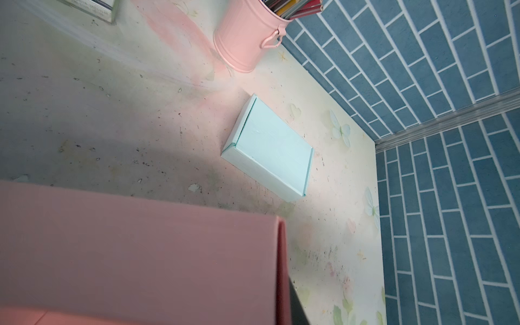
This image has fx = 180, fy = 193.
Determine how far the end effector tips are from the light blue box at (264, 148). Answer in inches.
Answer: 8.3
